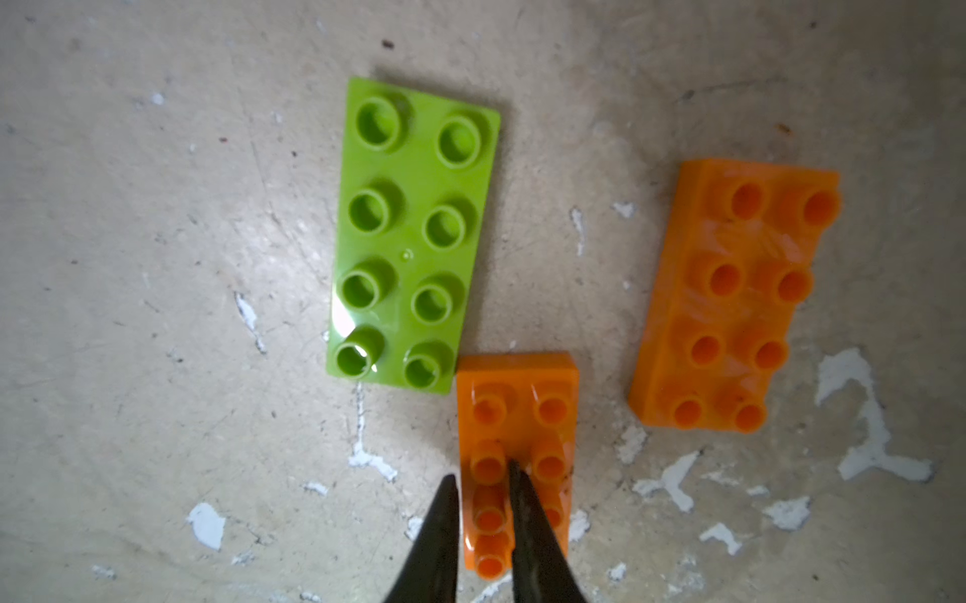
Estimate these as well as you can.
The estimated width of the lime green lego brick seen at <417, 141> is 3.1 cm.
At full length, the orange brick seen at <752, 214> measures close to 6.2 cm.
